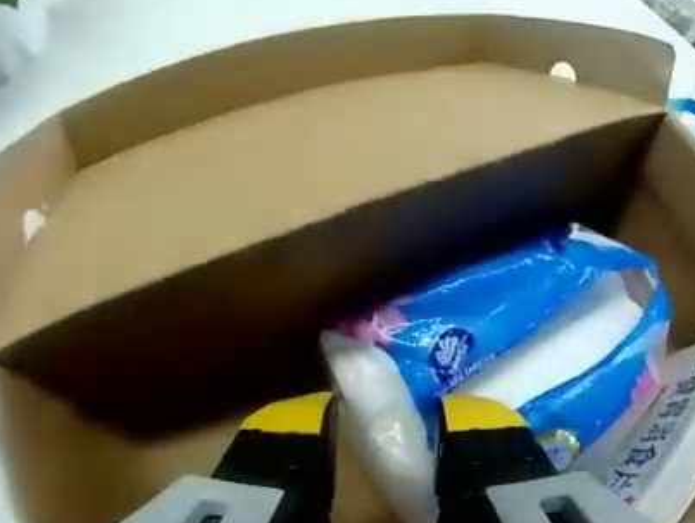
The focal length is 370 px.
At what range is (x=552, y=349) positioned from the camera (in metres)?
0.117

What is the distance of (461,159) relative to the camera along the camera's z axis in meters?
0.098

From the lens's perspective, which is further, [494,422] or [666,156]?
[666,156]

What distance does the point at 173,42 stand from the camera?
0.262 metres

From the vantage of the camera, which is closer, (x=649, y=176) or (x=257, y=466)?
(x=257, y=466)

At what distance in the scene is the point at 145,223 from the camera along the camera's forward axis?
0.323 ft

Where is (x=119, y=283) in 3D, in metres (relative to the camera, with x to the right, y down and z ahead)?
(-0.056, 0.006, 0.076)

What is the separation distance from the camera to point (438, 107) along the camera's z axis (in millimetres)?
142

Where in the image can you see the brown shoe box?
(45, 409)

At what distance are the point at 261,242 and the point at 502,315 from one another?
0.086 m

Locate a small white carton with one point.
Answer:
[673,418]

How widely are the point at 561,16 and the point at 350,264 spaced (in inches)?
18.00

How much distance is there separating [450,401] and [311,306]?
52 millimetres

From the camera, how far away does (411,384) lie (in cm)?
11.2

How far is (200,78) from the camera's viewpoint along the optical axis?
17.8 cm

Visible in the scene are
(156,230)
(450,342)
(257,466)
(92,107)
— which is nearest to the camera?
(257,466)

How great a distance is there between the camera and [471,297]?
0.123 meters

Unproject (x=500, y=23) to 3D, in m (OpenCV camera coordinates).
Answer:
(0.107, -0.170, 0.203)

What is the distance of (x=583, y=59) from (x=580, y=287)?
143 mm
